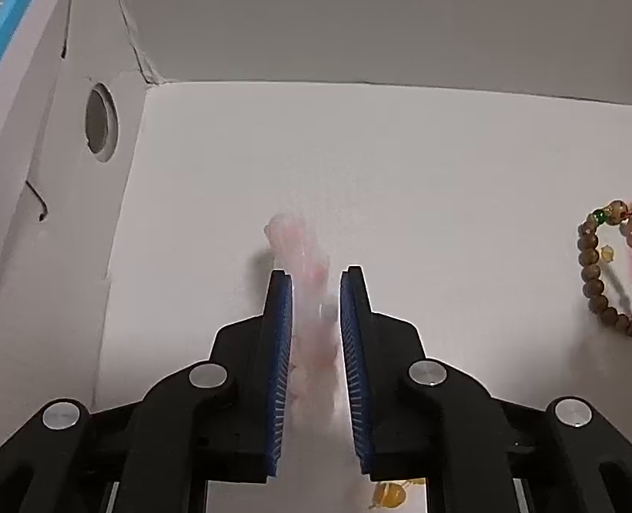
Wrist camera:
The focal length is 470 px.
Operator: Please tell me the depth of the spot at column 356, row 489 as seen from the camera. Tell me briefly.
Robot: The spot at column 356, row 489 appears at a camera distance of 6.7 inches.
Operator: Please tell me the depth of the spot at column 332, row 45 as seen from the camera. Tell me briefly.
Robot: The spot at column 332, row 45 appears at a camera distance of 8.5 inches.
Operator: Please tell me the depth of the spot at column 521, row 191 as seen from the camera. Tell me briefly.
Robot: The spot at column 521, row 191 appears at a camera distance of 8.7 inches.
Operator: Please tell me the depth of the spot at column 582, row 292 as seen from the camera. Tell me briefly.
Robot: The spot at column 582, row 292 appears at a camera distance of 8.0 inches.
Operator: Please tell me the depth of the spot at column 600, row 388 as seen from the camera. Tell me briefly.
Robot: The spot at column 600, row 388 appears at a camera distance of 7.3 inches.
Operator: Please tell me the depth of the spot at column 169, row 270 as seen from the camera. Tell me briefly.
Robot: The spot at column 169, row 270 appears at a camera distance of 7.8 inches.
